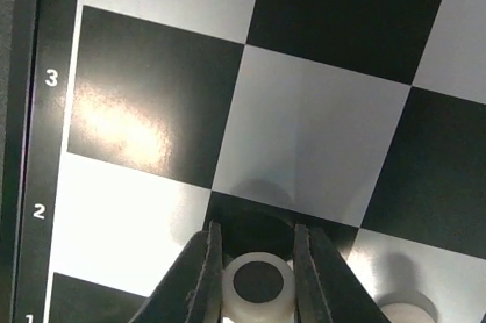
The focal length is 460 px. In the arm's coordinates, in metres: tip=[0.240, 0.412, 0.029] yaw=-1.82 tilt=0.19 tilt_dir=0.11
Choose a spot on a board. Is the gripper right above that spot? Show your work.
Board: at (343, 24)
Going straight down, the gripper lands at: (257, 253)
Gap right in the image: about 0.016 m
Gap up in the image: about 0.047 m
Image right, in the arm's axes = (cos(yaw), sin(yaw)) = (cos(-1.82), sin(-1.82)) = (-0.247, -0.969)
Image up, in the arm's axes = (-sin(yaw), cos(yaw)) = (0.969, -0.247)
Move = gap right * image right + gap up * image up = 0.016 * (-0.247, -0.969) + 0.047 * (0.969, -0.247) = (0.042, -0.027) m
Goal = tip + move = (0.240, 0.412) + (0.042, -0.027) = (0.282, 0.385) m
Distance to move = sqrt(0.042^2 + (-0.027)^2) = 0.050 m
Lined up (within 0.02 m)? 0.050 >= 0.02, so no
